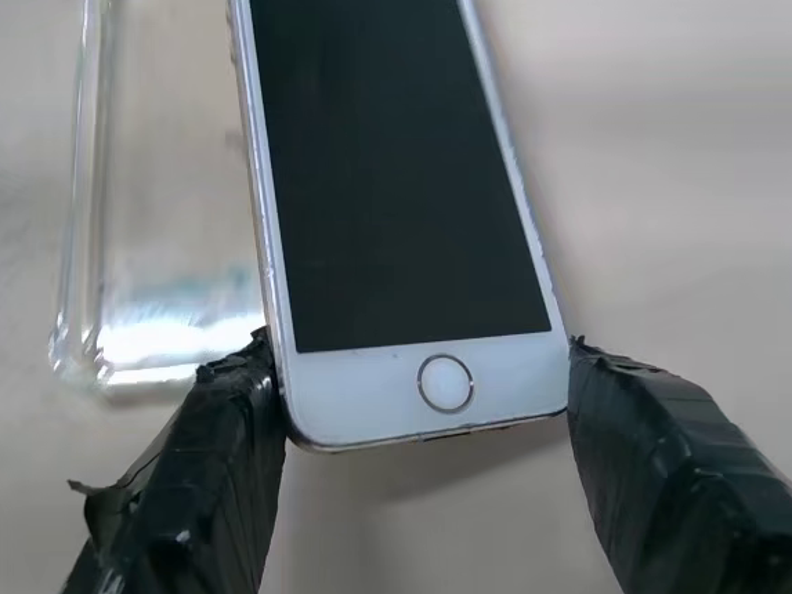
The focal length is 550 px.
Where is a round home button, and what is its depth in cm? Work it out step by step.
Position in the image: (445, 386)
Edges: (445, 355), (445, 413)
Apparent size = 413 - 355 = 58 px
Physical size ≈ 1.0 cm
Distance = focal length × physical size / apparent size = 550 × 1.0 / 58 = 9.5 cm
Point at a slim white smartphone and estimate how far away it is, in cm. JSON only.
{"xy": [415, 319], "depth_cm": 9.9}
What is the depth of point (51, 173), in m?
0.128
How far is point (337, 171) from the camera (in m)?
0.105
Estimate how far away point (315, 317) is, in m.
0.095
